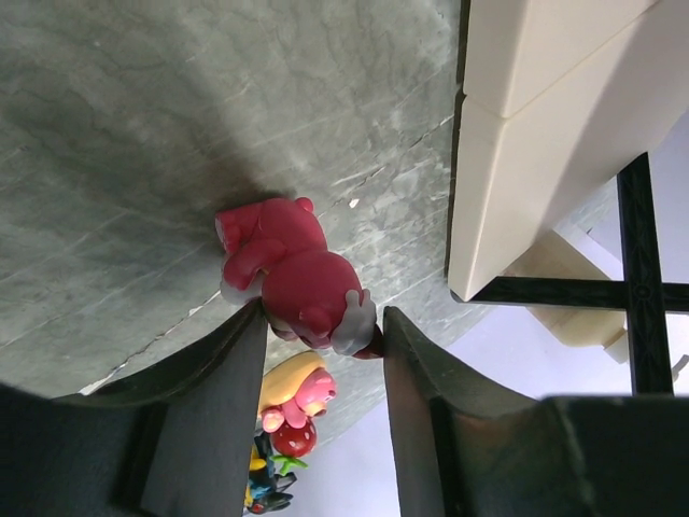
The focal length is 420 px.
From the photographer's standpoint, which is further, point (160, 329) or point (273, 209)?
point (160, 329)

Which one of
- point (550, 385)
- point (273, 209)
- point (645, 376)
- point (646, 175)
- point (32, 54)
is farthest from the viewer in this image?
point (550, 385)

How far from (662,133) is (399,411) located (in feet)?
1.356

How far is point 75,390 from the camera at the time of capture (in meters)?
0.169

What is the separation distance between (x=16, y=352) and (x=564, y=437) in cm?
16.1

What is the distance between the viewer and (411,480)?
85 millimetres

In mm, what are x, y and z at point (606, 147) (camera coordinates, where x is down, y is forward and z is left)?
(-81, 295, -186)

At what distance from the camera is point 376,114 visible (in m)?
0.158

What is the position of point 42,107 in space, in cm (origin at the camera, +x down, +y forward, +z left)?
(-3.3, 8.9, 6.4)

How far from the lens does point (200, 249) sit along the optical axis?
0.153m

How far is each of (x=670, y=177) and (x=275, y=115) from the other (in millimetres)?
672

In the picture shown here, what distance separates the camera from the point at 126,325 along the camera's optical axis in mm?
159

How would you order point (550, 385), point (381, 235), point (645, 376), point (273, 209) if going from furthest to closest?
point (550, 385) → point (645, 376) → point (381, 235) → point (273, 209)

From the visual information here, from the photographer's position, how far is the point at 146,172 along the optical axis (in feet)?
0.382

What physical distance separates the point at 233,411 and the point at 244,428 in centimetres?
1.5

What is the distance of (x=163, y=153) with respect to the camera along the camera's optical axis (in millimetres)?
115

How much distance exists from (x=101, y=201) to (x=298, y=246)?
59 mm

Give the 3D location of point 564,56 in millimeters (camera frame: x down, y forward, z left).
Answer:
(-77, 157, -83)

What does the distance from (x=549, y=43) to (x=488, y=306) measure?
580mm

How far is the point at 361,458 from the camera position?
2.398 ft

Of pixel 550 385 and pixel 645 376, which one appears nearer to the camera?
pixel 645 376

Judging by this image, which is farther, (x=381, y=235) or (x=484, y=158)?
(x=381, y=235)

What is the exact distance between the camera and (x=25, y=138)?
91 mm
